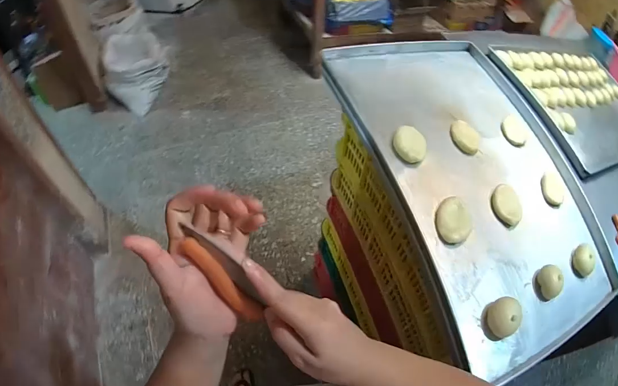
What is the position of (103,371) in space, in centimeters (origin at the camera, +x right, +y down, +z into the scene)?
(-81.6, 75.5, 114.0)

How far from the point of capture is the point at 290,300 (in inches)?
10.03

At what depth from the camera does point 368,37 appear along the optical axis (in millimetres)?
2359

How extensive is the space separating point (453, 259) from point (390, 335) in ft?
1.15

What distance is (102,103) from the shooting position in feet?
6.15

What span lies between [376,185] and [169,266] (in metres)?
0.52

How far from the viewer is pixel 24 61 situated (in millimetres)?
1767

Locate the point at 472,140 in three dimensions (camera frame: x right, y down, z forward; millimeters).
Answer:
(330, -104, 638)

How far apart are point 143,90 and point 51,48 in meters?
0.78

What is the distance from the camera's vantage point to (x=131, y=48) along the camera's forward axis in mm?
1859

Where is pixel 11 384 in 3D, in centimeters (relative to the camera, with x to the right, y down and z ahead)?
(-73.5, 50.7, 55.8)

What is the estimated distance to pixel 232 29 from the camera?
7.455ft

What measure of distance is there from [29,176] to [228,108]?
1243 mm

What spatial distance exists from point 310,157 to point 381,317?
1121 millimetres

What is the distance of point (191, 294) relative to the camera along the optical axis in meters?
0.24

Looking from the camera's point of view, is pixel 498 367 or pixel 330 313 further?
pixel 498 367

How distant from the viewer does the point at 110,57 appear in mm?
1736

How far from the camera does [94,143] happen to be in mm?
1797

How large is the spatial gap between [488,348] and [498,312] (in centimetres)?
5.5
